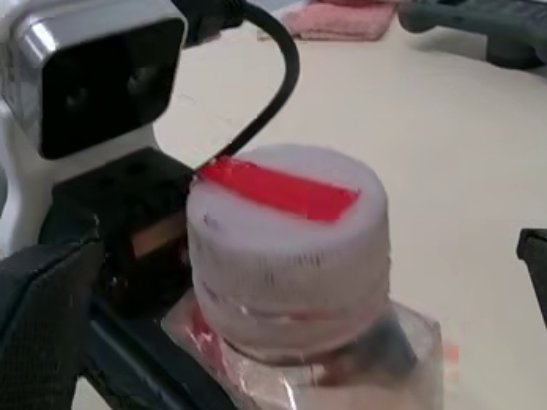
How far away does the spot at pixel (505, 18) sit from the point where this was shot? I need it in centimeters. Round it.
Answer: I'd say 66 centimeters.
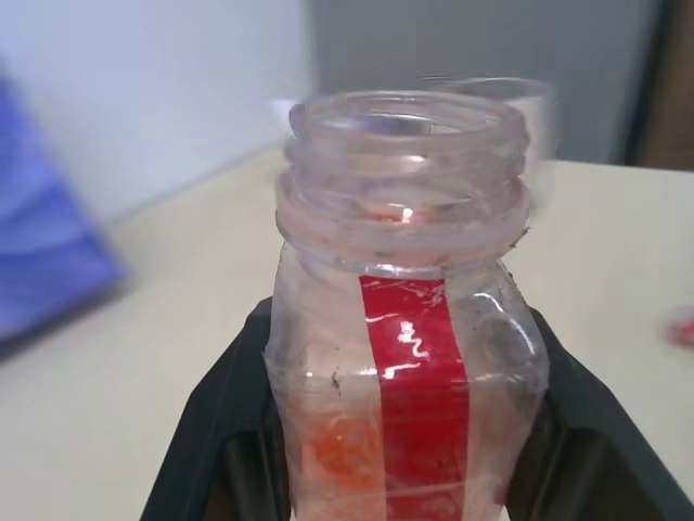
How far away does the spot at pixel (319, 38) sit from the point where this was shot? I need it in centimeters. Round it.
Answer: I'd say 82 centimeters.
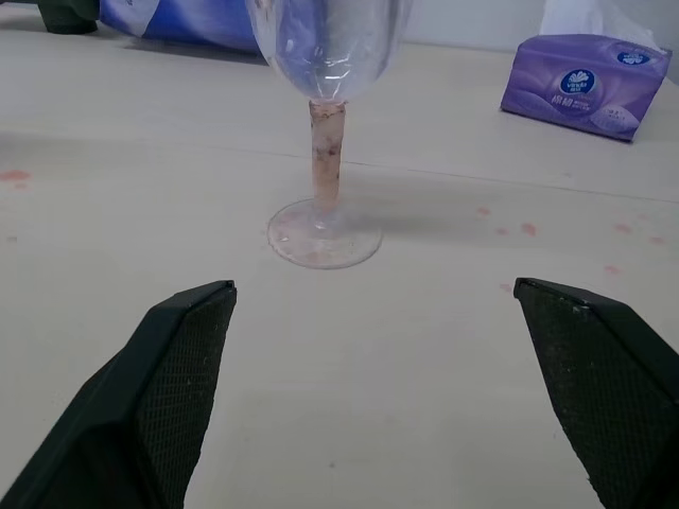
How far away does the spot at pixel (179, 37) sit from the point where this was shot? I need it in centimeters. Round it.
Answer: I'd say 51 centimeters.
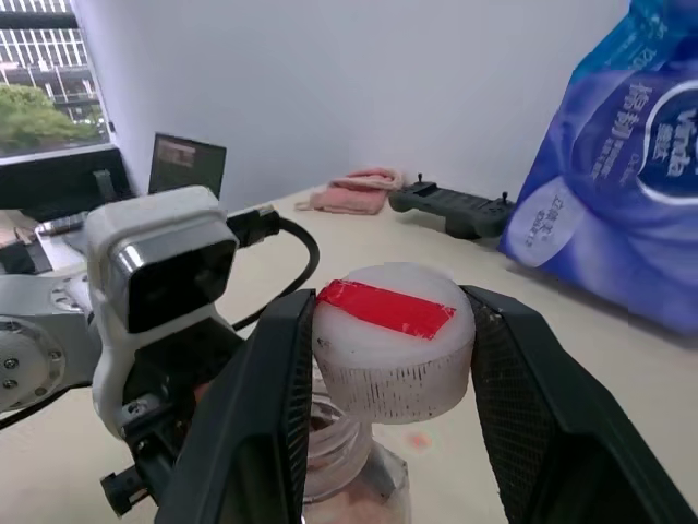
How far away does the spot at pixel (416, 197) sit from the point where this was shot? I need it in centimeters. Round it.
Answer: I'd say 75 centimeters.
